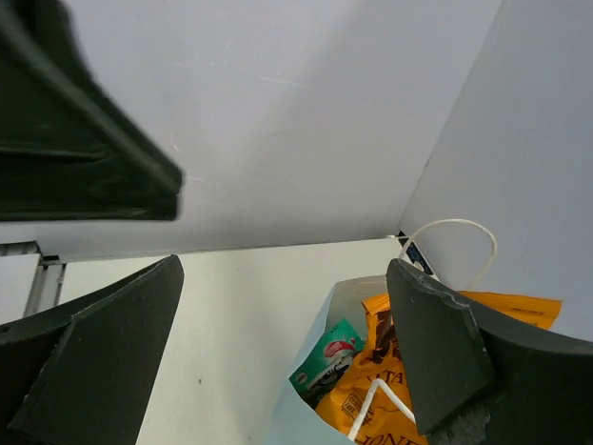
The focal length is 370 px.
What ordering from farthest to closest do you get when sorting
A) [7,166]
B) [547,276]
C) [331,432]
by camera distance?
[547,276] > [331,432] > [7,166]

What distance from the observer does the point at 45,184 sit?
133mm

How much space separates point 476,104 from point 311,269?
1.378 feet

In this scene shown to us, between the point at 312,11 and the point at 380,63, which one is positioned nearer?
the point at 312,11

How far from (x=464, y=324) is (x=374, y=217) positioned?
78.0cm

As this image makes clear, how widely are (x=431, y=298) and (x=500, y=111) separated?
23.95 inches

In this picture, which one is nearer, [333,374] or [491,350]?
[491,350]

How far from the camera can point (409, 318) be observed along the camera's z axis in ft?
0.402

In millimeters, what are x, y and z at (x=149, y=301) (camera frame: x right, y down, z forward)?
(-46, 25, 118)

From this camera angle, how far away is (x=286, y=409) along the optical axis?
319 mm

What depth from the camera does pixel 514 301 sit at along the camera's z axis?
31.5 centimetres

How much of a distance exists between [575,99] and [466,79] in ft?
0.664

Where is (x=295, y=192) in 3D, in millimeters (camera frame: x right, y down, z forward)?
(-2, -60, 735)

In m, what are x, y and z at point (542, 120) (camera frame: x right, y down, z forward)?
(0.356, -0.148, 0.532)

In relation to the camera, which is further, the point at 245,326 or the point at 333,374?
the point at 245,326

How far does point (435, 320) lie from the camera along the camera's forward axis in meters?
0.099

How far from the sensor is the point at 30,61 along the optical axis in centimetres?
12.2

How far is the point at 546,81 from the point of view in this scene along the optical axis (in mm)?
521

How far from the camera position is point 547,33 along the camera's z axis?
51.2 centimetres

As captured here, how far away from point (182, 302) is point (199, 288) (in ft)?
0.132

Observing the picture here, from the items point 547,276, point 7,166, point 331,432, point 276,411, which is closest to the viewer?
point 7,166

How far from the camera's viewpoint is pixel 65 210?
138 millimetres

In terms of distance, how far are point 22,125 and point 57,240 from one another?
641mm
